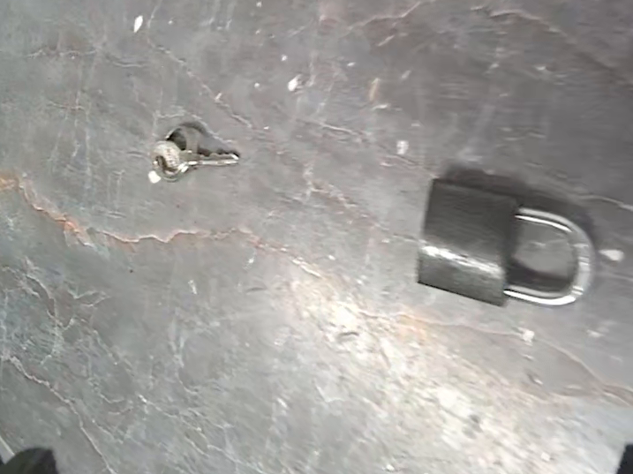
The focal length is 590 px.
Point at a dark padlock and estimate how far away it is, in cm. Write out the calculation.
Pixel: (470, 232)
Endpoints: (494, 304), (518, 200)
Size in the image = sqrt((518 - 494)^2 + (304 - 200)^2) = 107 px
Real size: about 3.0 cm
Depth = focal length * real size / size in the image = 590 * 3.0 / 107 = 16.5 cm
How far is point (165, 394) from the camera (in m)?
0.245
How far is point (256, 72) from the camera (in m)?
0.226
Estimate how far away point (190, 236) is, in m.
0.239
